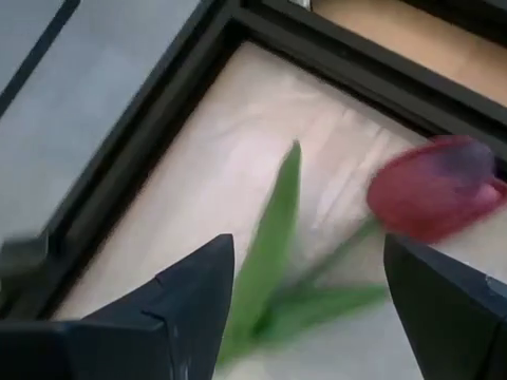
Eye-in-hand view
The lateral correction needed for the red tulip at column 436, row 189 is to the right.
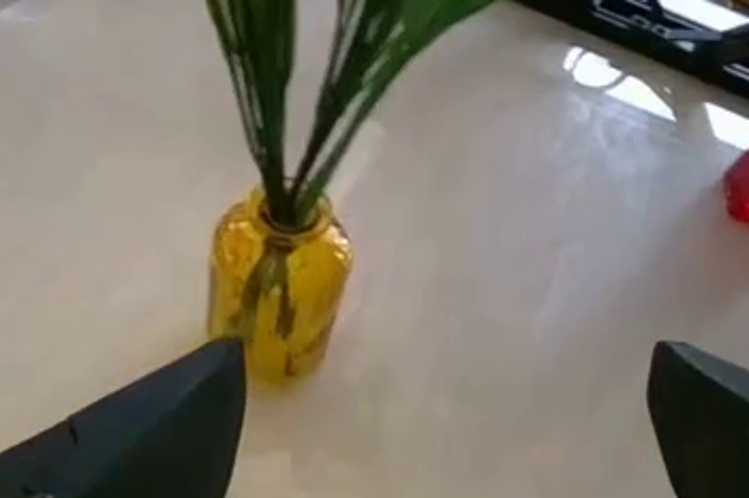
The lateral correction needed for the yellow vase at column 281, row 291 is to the left.
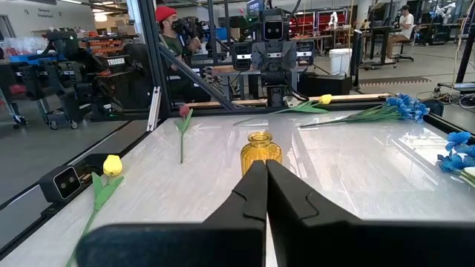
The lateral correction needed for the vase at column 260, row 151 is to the right.
